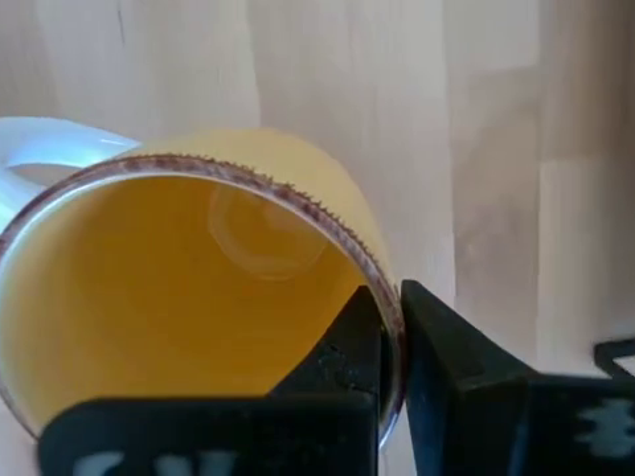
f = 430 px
need distance the yellow mug seen at (180, 279) to the spot at pixel (28, 171) -> Roughly 124 mm in a straight line.
need distance the spot at pixel (547, 56) to the spot at pixel (117, 357) -> Roughly 223 mm in a straight line.
need distance the spot at pixel (331, 221) to the spot at pixel (13, 128) -> Roughly 159 mm in a straight line.
need distance the spot at pixel (495, 147) to the spot at pixel (544, 295) -> Roughly 88 mm in a straight line.
Looking at this photo, what's the depth of the yellow mug seen at (180, 279)? -> Depth: 142 mm.
Estimate the camera's range to the spot at pixel (495, 147). -> 214 mm, roughly.
Of the spot at pixel (547, 56) and the spot at pixel (13, 128), which lies nearer to the camera? -> It looks like the spot at pixel (13, 128) is nearer.
I'm trying to tell which is farther from the camera, the spot at pixel (28, 171) or the spot at pixel (117, 357). -> Farther: the spot at pixel (28, 171)
